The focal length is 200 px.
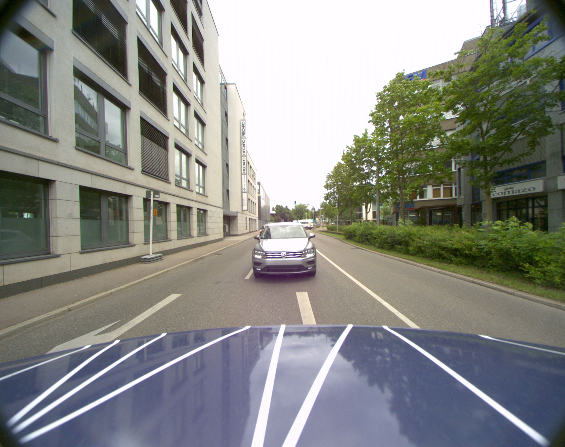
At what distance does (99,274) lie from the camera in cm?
654

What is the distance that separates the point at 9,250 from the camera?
15.0 ft

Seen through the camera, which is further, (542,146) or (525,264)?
(542,146)

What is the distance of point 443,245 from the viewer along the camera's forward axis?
6.93 metres

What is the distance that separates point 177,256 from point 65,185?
230 inches

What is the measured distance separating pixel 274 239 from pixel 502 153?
1452 centimetres

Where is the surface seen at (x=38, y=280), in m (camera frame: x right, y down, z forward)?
(-6.09, 1.36, 4.94)

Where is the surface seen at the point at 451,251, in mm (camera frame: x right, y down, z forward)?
(5432, 842, 6404)

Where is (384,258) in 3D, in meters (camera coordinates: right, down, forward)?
(4.89, 1.57, 9.62)

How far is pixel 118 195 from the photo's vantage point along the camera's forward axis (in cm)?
736

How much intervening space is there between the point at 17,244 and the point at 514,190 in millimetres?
23248

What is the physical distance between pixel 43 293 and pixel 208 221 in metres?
11.3

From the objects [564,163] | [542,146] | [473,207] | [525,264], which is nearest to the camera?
[525,264]

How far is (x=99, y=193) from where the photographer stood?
6.64 m

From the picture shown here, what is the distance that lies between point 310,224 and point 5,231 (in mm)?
49903

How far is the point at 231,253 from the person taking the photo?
12.2 metres

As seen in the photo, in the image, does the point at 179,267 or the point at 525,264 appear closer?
the point at 525,264

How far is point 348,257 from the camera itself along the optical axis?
1003 centimetres

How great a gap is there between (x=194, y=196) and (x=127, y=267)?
280 inches

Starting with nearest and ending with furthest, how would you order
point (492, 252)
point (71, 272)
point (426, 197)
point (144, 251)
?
point (492, 252), point (71, 272), point (144, 251), point (426, 197)

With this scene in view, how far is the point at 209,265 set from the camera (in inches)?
342

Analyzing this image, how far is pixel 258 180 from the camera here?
48.4m

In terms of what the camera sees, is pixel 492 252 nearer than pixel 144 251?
Yes
